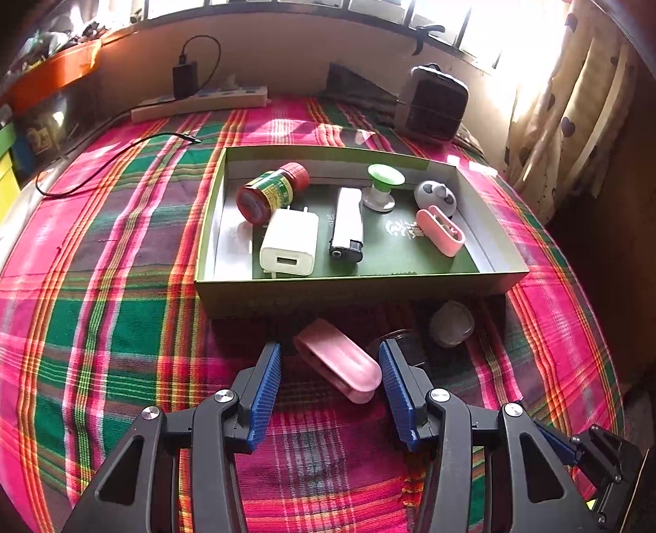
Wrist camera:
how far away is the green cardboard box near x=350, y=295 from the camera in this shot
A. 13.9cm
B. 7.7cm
A
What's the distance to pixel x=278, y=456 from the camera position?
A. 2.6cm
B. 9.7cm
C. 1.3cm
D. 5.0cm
B
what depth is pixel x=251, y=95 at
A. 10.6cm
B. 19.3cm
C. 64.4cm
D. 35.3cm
D
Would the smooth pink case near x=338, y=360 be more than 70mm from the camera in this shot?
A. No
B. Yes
B
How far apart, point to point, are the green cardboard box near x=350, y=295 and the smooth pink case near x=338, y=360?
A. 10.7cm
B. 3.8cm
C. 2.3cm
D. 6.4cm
B
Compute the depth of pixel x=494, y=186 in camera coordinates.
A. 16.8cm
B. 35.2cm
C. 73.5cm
B
